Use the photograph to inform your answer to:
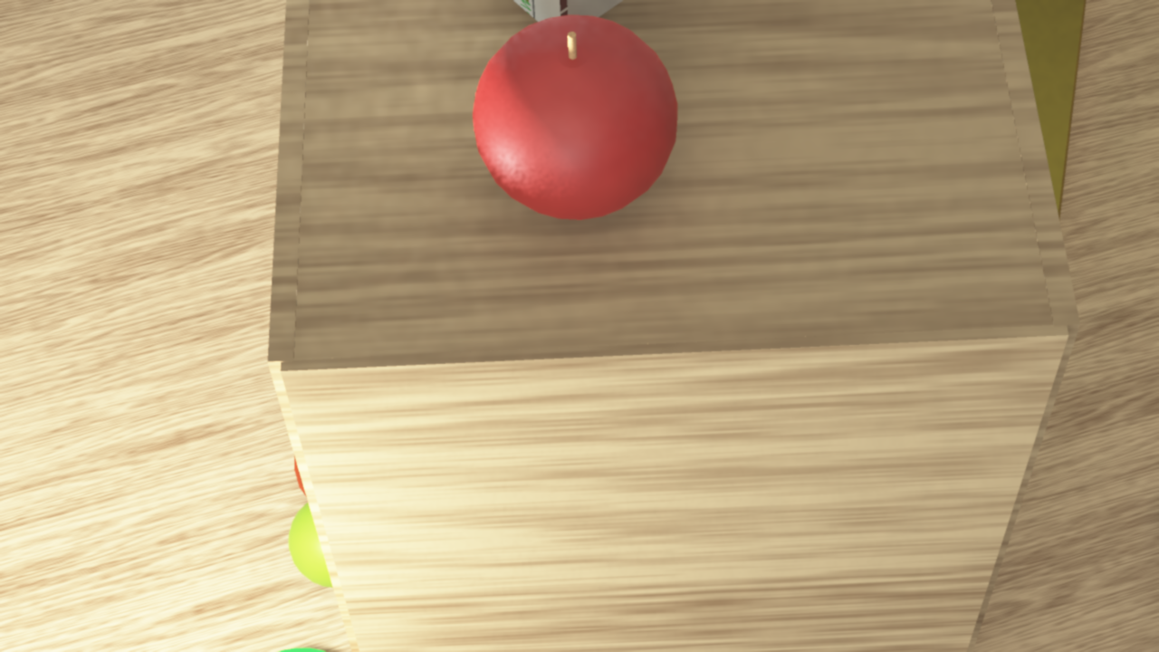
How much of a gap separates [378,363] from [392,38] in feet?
0.44

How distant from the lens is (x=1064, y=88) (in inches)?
63.69

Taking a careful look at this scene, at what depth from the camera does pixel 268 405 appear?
4.902 ft

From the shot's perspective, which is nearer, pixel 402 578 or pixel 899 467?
pixel 899 467

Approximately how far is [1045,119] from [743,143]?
95.6 cm

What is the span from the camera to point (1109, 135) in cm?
160.7

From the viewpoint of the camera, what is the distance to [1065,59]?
1633 millimetres

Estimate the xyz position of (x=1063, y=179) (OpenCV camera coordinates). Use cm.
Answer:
(36.8, -11.1, 157.1)

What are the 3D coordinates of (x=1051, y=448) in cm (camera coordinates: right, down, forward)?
(33.3, 8.7, 145.8)

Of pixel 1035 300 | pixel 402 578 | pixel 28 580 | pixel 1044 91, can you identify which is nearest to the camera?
pixel 1035 300

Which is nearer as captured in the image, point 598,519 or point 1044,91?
point 598,519

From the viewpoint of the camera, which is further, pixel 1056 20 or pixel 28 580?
pixel 1056 20

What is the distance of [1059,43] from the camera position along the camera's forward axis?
1.64 meters

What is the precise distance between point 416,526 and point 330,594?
2.229ft

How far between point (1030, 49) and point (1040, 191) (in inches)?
38.99

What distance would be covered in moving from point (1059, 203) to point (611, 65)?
0.98m

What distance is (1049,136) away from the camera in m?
1.59

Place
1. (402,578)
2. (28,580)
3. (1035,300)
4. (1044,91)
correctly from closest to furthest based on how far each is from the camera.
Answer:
(1035,300) < (402,578) < (28,580) < (1044,91)

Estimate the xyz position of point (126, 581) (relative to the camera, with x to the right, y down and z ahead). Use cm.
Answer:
(-31.2, 17.6, 142.1)

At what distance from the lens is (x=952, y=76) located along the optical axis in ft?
2.35

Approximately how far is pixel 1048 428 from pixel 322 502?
849 millimetres

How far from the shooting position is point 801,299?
2.188 feet

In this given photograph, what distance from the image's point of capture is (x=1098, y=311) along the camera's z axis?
59.81 inches
